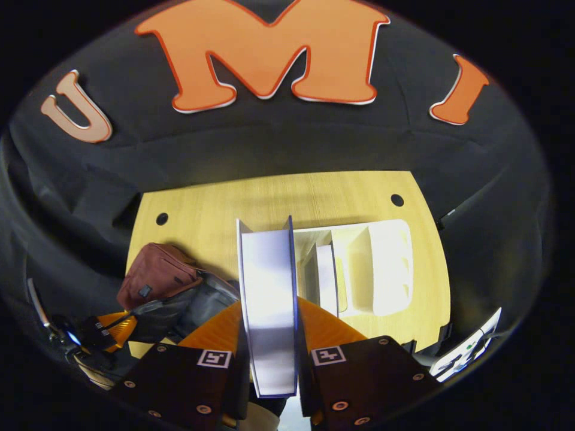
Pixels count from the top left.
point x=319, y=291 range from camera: 28.0 centimetres
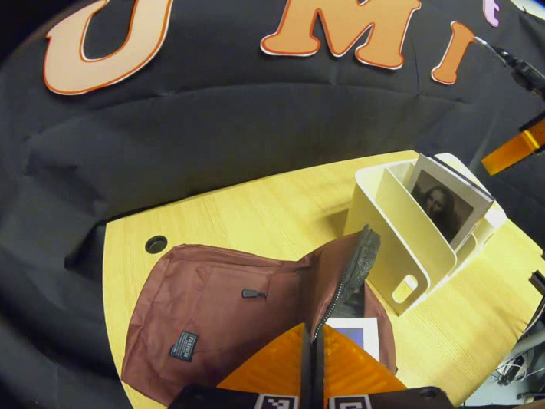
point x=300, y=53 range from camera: 41.5 centimetres
